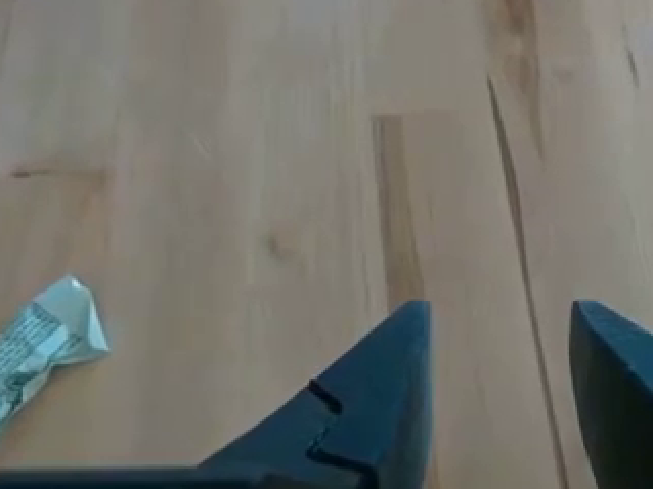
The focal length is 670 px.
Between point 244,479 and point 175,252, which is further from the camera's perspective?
point 175,252

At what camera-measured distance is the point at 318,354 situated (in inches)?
8.13

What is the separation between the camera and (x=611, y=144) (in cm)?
22.1

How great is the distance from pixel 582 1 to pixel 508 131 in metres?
0.07

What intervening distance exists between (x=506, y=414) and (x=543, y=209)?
6.9 cm

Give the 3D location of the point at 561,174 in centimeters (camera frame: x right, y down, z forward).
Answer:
(8.1, -2.4, 21.9)

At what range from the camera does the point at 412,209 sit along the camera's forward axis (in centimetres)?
22.1

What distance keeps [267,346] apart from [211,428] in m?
0.03

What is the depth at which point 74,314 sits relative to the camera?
8.51 inches

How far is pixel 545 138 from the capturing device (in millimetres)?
225

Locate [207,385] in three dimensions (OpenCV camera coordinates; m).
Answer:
(-0.034, 0.041, 0.207)

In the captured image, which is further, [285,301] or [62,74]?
[62,74]

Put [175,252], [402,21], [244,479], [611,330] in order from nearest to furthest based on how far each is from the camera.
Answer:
[244,479] < [611,330] < [175,252] < [402,21]

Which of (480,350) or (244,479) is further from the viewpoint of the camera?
(480,350)

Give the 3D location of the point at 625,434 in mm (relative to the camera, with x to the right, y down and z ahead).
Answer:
(37, 24, 79)

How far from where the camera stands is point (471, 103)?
0.23 m

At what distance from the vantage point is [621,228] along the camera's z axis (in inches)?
8.22

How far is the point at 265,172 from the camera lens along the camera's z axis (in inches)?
9.17

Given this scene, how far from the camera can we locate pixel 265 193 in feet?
0.76

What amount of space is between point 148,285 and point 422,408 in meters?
0.15

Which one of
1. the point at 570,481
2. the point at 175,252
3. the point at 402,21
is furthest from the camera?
the point at 402,21

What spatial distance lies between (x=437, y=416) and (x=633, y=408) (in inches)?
4.81

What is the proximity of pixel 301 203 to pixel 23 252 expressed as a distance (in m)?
0.09
